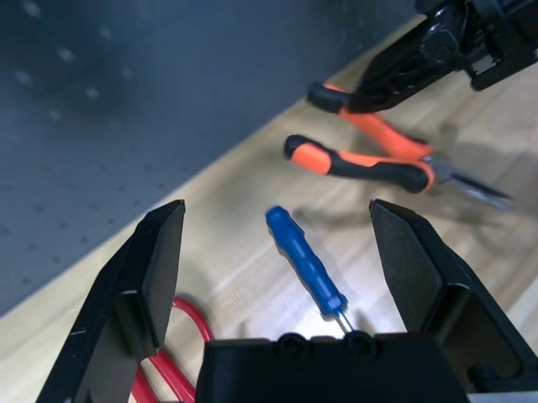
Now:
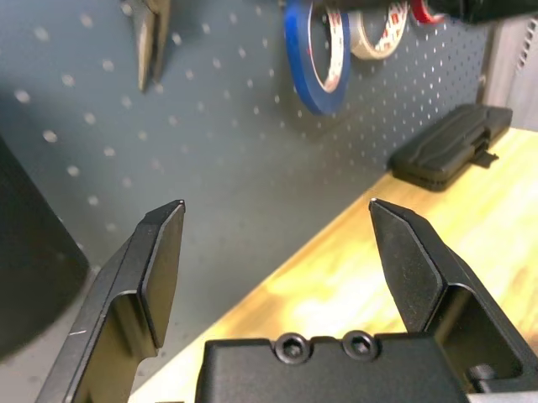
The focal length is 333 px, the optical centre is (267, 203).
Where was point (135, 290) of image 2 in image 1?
on the gripper
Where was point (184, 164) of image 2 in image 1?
out of view
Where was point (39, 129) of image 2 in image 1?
out of view
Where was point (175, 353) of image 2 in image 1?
[176, 188]
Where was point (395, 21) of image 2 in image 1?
out of view
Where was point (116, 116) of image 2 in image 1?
out of view
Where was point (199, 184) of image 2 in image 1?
out of view
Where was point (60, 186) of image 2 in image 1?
out of view
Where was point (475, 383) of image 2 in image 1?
on the gripper
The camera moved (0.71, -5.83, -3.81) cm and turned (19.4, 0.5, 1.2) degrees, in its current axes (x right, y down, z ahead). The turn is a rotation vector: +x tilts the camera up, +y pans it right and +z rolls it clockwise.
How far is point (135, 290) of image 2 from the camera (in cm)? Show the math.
In image 1: it moves with the camera, so can't triangulate
Estimated depth ~ 7.8 cm
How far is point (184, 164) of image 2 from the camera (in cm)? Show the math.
In image 1: out of view, so can't triangulate
Estimated depth ~ 24.6 cm
